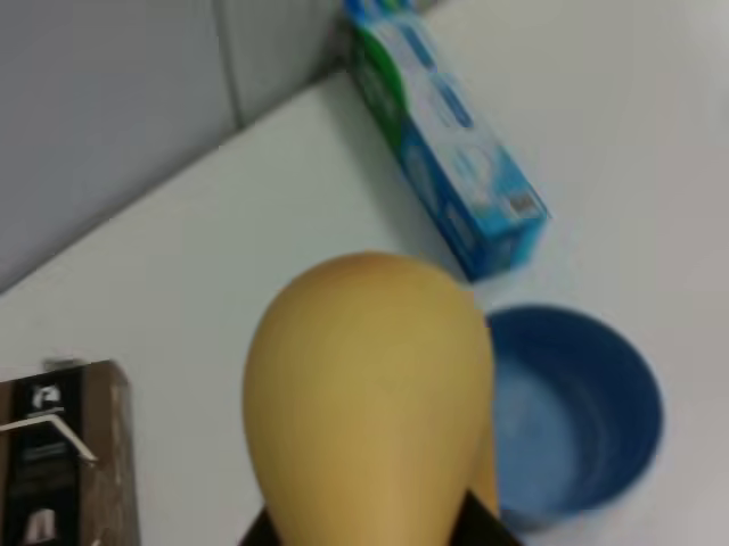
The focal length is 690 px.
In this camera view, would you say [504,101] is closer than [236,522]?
No

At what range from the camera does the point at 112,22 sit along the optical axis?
376 mm

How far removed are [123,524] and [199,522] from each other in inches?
1.41

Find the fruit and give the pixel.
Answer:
[365,387]

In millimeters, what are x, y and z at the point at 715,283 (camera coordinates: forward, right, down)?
(423, 213, 9)

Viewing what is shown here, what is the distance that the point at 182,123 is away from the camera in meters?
0.461

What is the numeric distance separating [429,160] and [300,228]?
0.312 ft

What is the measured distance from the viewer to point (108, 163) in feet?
1.430

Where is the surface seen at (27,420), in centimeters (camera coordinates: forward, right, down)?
(35.2, -16.9, 7.6)

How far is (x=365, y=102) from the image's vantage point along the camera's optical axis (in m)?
0.508

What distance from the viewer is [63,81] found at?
0.377 metres

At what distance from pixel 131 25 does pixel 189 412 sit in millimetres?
216

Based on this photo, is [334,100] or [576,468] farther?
[334,100]

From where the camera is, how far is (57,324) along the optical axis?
41.0cm

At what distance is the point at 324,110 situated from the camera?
507 millimetres

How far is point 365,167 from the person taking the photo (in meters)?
0.478

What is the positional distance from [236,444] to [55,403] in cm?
9.4
